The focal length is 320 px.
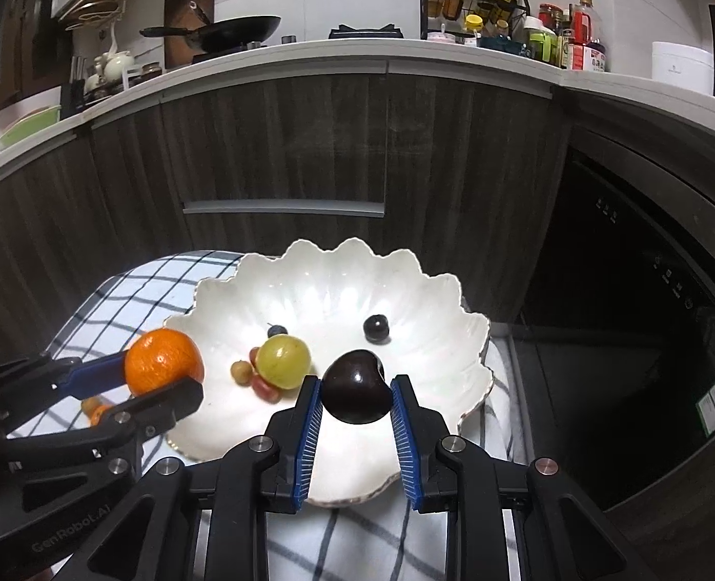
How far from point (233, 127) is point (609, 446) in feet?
3.240

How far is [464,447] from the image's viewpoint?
7.4cm

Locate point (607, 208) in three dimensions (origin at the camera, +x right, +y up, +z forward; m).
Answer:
(0.418, 0.141, 0.395)

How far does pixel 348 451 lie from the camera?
225 millimetres

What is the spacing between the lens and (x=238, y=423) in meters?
0.241

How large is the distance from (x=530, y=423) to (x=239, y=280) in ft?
2.339

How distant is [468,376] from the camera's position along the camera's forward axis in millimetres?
229

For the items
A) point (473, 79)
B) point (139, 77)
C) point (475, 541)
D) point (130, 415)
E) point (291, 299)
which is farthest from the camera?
point (139, 77)

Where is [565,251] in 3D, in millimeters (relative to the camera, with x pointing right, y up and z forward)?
(440, 87, 563)

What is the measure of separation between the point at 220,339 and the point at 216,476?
0.255 metres

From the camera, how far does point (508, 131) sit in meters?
0.566

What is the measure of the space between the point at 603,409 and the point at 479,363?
0.356 metres

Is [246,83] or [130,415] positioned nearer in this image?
[130,415]

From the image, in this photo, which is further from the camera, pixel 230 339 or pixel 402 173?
pixel 402 173

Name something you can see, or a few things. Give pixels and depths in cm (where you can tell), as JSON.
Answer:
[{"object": "oven", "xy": [633, 305]}, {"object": "dark berry", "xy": [375, 328], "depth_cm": 30.9}, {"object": "blueberry", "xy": [277, 331]}, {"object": "green grape", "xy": [283, 360], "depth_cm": 25.0}, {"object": "dark plum", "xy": [355, 393], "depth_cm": 10.5}]

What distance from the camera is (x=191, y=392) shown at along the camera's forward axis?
129 millimetres

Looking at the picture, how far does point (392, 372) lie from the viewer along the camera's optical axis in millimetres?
290

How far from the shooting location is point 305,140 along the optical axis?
66.0 centimetres
